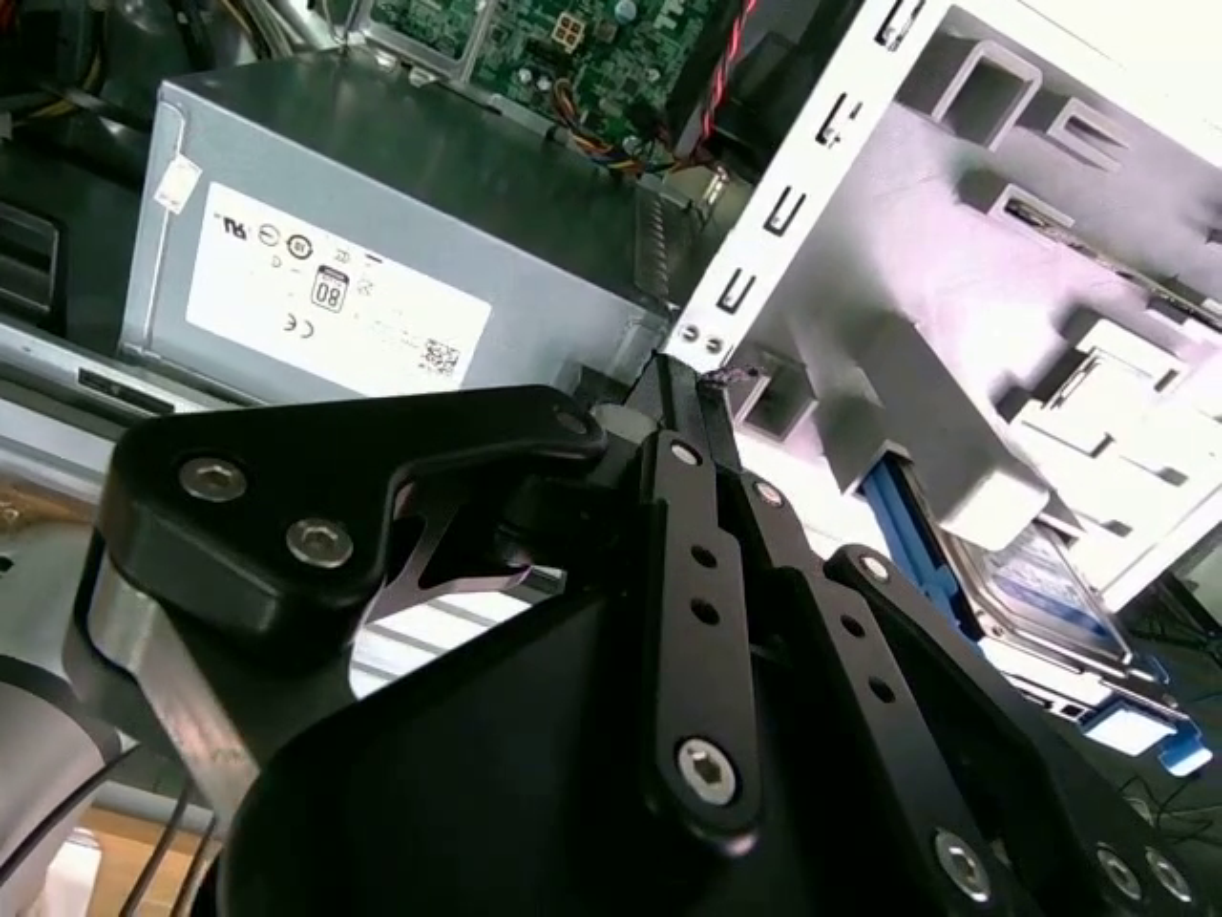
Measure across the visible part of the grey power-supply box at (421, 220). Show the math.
True span: about 17.0 cm
Edge pixels: (137, 238), (640, 207)
Span in the image = sqrt((640 - 137)^2 + (238 - 207)^2) = 504 px
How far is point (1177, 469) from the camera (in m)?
0.41
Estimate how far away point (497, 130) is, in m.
0.29
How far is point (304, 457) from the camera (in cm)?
8.4
